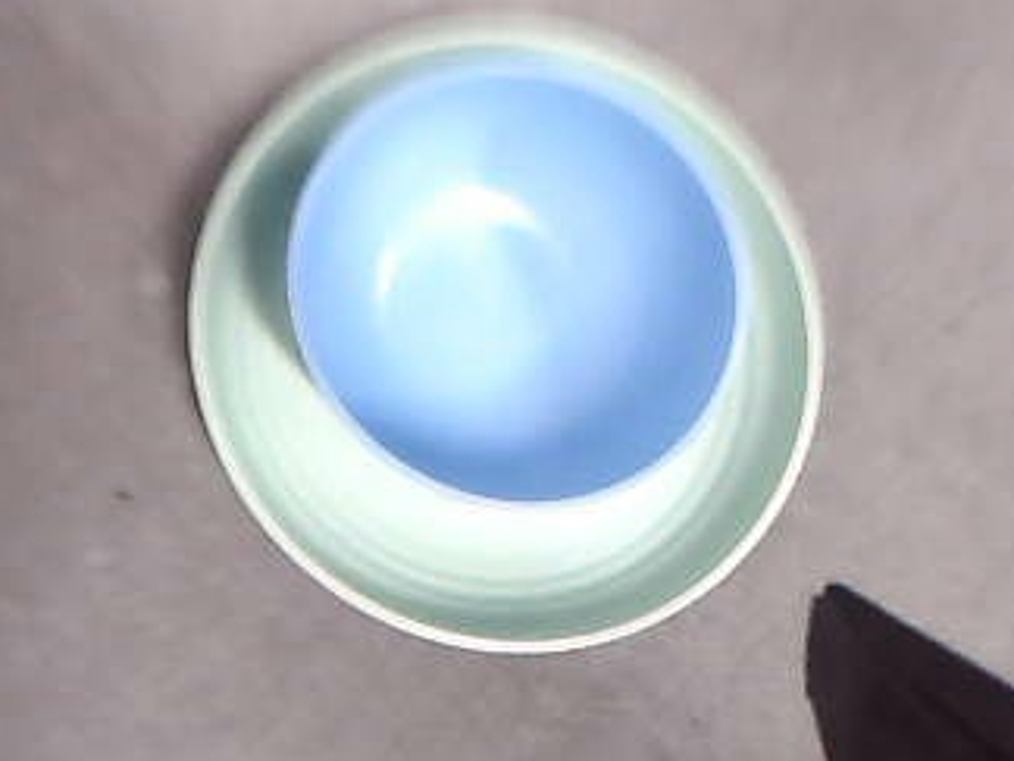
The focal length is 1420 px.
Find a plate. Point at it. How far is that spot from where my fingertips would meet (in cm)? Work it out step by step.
Where the fingertips would meet: at (369, 634), depth ≈ 12.3 cm
Plate: at (749, 480), depth ≈ 46.1 cm
Forward = object depth - fingertip depth = 46.1 - 12.3 = 33.8 cm
Right of the fingertips ≈ 12.6 cm
Down from the fingertips ≈ 3.1 cm
Straight-line distance = √(forward² + right² + down²) = √(33.8² + 12.6² + 3.1²) = 36.2 cm
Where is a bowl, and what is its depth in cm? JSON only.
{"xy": [511, 280], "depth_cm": 46.4}
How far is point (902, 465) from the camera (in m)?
0.472
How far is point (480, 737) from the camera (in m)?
0.437
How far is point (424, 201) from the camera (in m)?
0.465
